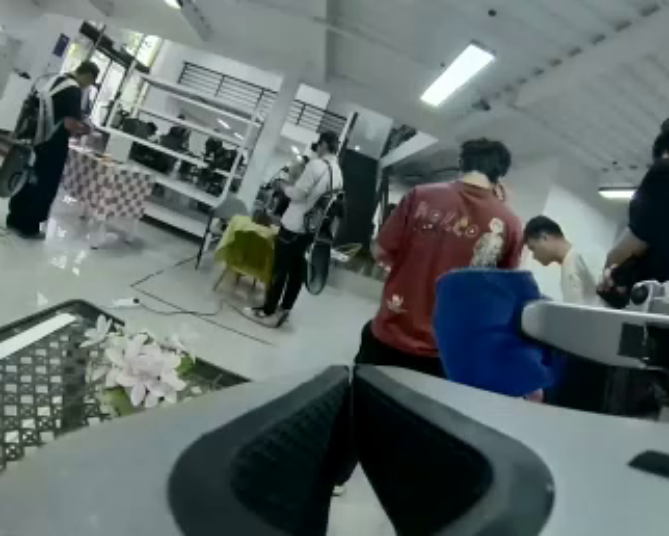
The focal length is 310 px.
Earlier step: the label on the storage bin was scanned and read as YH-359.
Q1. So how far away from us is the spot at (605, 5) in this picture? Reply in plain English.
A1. Somewhere near 1.13 meters.

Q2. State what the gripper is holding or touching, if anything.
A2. The gripper's jaws are closed together and don't appear to be holding anything.

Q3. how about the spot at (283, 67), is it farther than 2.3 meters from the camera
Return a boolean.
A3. True

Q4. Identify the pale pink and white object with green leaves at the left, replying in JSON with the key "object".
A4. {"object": "flowers"}

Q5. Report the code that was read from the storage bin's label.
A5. YH-359

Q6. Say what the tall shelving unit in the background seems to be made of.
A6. The shelving unit seems to be made of white-painted metal.

